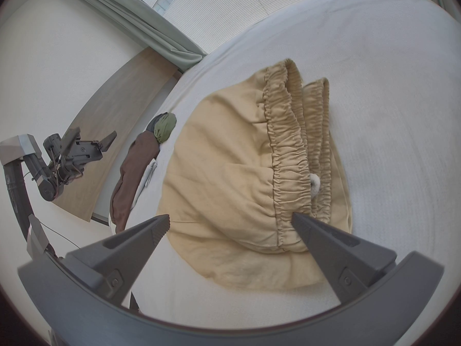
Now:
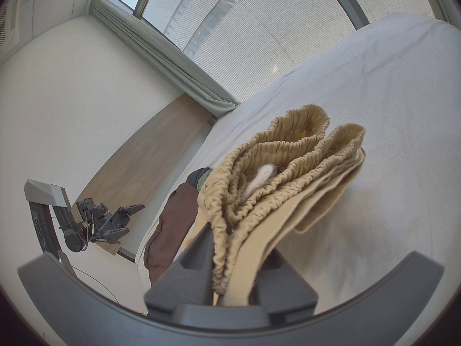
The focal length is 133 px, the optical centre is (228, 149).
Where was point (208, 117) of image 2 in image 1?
[174, 71]
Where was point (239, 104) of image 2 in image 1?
[205, 55]
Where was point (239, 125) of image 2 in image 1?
[201, 72]
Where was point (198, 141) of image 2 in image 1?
[164, 96]
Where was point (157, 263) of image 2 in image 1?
[119, 213]
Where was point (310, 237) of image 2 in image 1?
hidden
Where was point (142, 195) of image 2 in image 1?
[107, 155]
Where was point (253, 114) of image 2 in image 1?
[215, 60]
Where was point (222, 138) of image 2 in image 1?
[184, 87]
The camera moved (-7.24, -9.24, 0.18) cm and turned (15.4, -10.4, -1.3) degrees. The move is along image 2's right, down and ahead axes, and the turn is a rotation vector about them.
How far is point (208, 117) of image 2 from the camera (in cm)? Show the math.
Match in image 1: (174, 71)
Lens distortion: too large to triangulate
Depth ~ 138.9 cm
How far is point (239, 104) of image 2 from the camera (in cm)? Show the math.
Match in image 1: (205, 55)
Lens distortion: too large to triangulate
Depth ~ 125.8 cm
